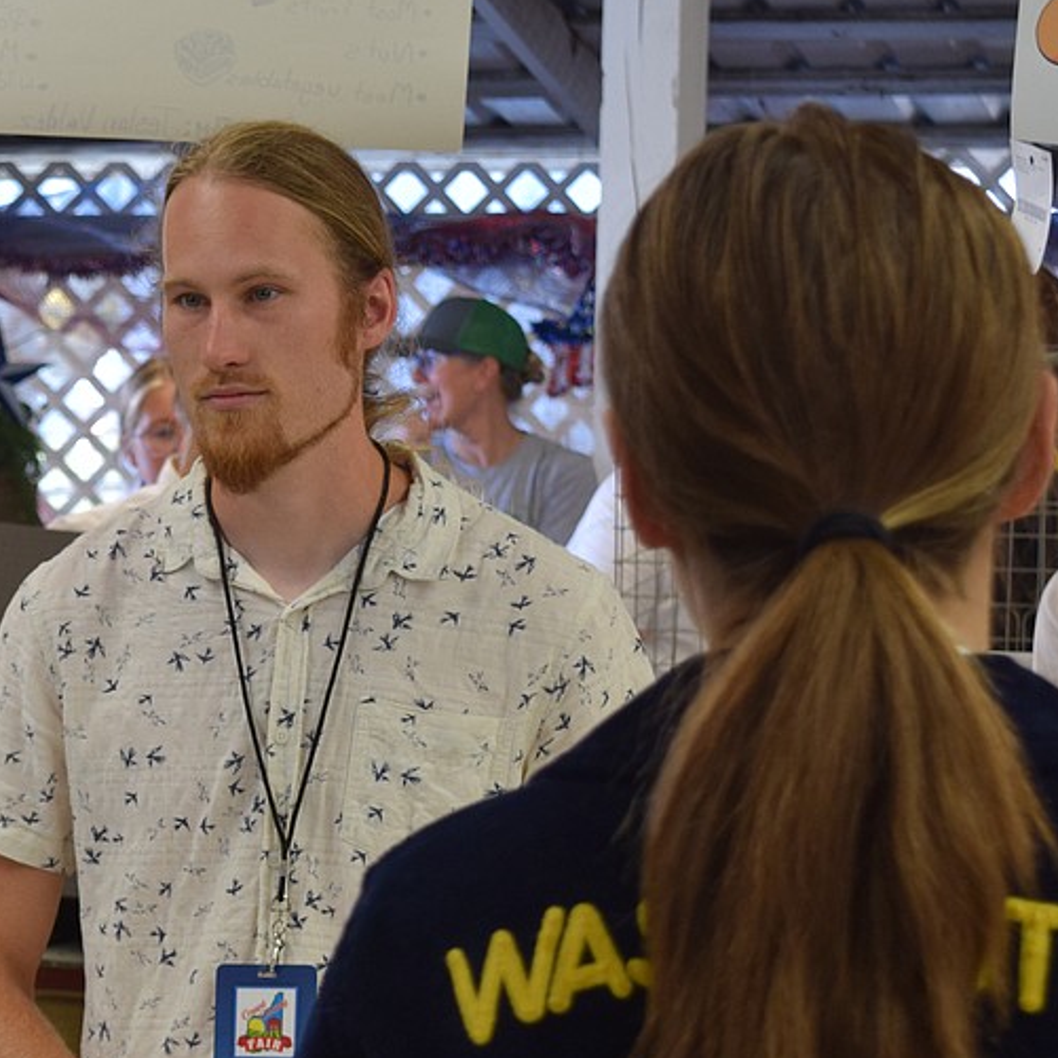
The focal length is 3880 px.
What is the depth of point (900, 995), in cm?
159.8
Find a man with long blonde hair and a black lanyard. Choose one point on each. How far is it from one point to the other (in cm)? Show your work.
Man with long blonde hair: at (239, 727), depth: about 250.4 cm
Black lanyard: at (319, 716), depth: about 249.9 cm
Gap in the image plane: about 5.3 cm
Depth gap = 250.4 - 249.9 = 0.5 cm
Distance = sqrt(gap in the image plane^2 + depth gap^2) = sqrt(5.3^2 + 0.5^2) = 5.3 cm
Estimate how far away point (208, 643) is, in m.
2.530
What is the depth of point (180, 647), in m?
2.536
